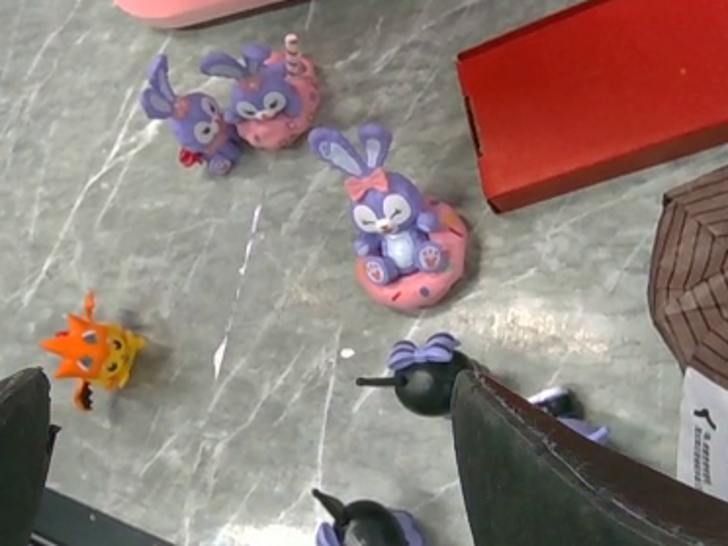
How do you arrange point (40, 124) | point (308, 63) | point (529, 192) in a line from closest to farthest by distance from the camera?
point (529, 192), point (308, 63), point (40, 124)

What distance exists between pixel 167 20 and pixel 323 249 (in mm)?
214

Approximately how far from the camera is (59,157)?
1.909 feet

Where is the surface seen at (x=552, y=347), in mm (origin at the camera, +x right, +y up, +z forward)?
(89, -36, 377)

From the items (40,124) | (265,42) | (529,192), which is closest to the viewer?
(529,192)

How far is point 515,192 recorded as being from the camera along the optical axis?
384 millimetres

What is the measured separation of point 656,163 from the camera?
0.37 m

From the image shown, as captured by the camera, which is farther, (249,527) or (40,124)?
(40,124)

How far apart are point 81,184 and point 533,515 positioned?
1.720ft

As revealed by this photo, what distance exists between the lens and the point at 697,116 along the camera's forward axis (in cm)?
35.0

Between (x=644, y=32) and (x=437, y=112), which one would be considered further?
(x=437, y=112)

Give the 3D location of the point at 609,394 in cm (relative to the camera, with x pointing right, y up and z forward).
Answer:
(11.0, -5.5, 36.0)

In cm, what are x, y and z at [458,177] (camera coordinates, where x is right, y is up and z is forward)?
(5.0, 5.1, 42.2)

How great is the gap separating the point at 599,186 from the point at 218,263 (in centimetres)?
22.9

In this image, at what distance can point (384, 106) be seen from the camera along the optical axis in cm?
45.5

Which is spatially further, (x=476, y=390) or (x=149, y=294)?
(x=149, y=294)

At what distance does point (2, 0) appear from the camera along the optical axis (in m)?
0.68

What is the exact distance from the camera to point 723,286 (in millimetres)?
247

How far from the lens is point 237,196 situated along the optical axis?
0.49 metres

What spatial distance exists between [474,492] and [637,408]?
0.801ft

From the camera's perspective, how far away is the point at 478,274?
1.322 ft

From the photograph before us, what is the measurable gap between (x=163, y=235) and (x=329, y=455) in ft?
0.64
